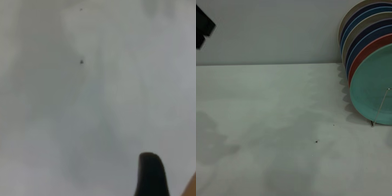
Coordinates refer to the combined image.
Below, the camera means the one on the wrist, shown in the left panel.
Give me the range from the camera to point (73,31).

~41.4 cm

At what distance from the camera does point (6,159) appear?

~33.8 cm

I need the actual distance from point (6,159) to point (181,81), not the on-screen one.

~30.7 cm

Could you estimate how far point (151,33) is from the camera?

~50.5 cm

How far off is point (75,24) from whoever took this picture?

~41.7 cm

